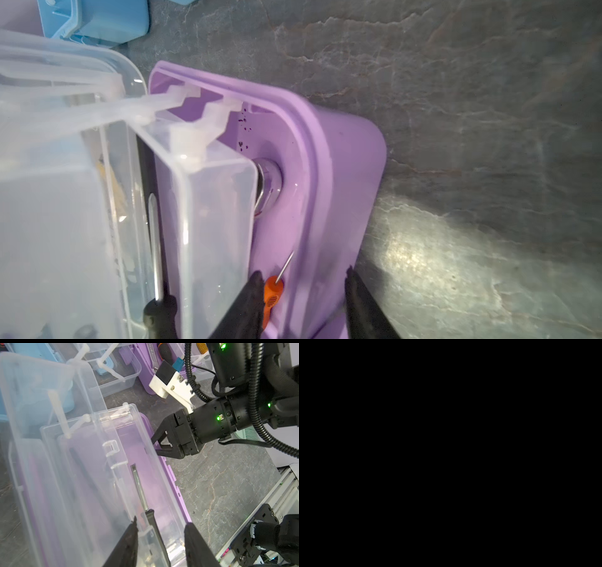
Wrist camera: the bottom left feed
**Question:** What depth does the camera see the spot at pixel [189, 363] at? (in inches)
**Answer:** roughly 6.8 inches

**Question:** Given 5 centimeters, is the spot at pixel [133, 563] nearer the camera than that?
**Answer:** no

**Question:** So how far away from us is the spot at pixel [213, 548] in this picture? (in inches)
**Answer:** roughly 13.0 inches

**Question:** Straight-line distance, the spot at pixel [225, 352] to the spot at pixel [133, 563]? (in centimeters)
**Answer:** roughly 19.5 centimeters

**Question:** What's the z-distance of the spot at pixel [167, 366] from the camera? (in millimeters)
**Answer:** roughly 213 millimeters

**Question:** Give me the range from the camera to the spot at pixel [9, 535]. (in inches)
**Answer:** roughly 9.3 inches

